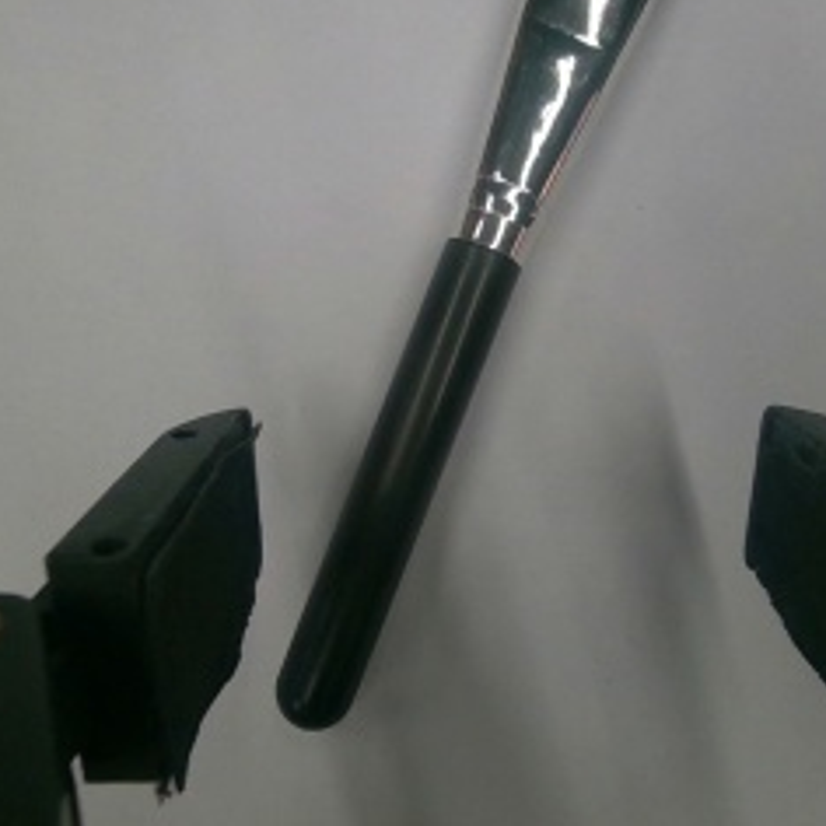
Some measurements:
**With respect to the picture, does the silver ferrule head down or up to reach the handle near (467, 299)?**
Down

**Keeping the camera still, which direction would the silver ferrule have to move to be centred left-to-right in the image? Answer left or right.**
Left

